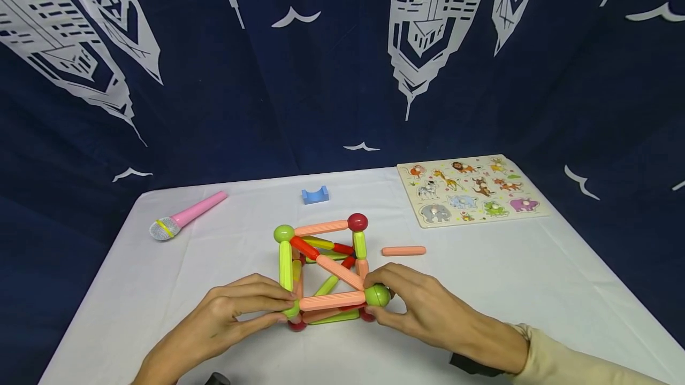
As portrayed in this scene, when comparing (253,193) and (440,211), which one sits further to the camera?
(253,193)

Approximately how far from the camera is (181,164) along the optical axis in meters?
0.607

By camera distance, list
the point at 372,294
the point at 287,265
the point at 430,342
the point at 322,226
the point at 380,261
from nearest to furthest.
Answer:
the point at 430,342 < the point at 372,294 < the point at 287,265 < the point at 322,226 < the point at 380,261

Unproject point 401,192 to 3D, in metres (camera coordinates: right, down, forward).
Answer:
(0.163, -0.001, 0.630)

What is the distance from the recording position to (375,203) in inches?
23.93

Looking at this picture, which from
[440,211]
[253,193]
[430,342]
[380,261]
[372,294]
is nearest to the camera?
[430,342]

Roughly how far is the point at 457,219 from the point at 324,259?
34.8 centimetres

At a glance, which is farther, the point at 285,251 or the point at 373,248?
the point at 373,248

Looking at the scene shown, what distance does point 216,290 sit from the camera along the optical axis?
0.275 meters

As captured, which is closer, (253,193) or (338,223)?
(338,223)

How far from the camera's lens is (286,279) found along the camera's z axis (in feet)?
1.153

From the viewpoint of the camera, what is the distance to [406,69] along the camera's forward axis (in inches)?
18.37

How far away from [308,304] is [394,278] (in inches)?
4.68

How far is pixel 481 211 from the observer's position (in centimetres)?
58.0

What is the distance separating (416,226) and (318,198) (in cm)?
23.6

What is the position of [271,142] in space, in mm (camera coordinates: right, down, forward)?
(-145, -128, 574)

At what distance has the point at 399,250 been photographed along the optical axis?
515 mm

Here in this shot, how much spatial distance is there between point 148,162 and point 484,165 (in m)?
0.835

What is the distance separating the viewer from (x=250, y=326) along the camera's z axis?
0.283 m

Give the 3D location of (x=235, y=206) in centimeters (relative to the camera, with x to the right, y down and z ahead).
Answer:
(-24.5, 3.6, 62.2)

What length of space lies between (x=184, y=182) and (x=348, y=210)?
43.1 centimetres

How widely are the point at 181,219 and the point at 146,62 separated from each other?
34.3 centimetres

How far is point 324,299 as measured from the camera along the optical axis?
33.2 cm
